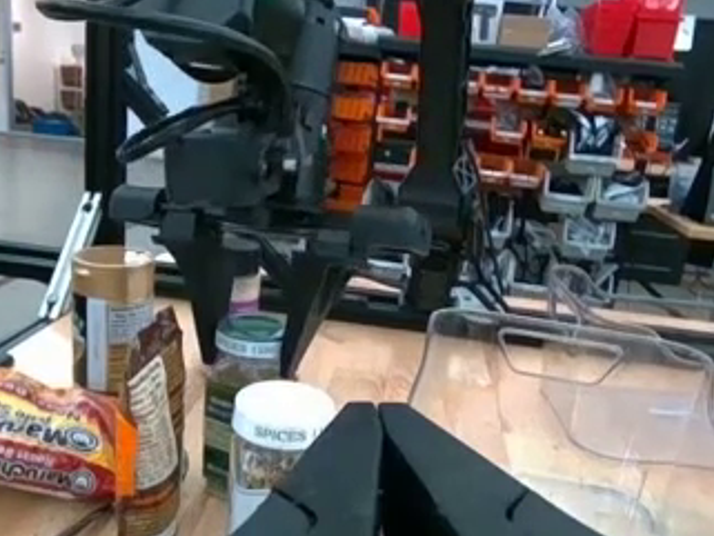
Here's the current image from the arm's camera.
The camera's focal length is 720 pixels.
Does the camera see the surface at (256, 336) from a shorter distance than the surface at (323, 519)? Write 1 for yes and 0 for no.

0

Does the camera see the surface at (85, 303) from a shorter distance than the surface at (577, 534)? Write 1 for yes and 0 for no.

0

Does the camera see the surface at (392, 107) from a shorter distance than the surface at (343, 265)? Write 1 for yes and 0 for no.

0

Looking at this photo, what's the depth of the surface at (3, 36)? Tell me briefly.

Roughly 4.584 meters.

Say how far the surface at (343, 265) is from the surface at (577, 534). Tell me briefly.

About 0.314 meters, straight-line.

